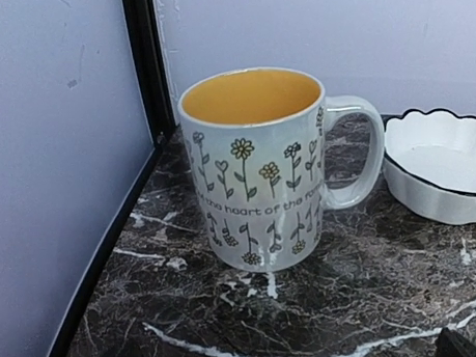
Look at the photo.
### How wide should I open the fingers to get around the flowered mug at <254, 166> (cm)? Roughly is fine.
13 cm

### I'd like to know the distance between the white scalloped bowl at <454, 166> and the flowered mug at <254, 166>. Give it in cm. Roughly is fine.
23 cm

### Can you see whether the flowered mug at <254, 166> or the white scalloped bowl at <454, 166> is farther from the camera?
the white scalloped bowl

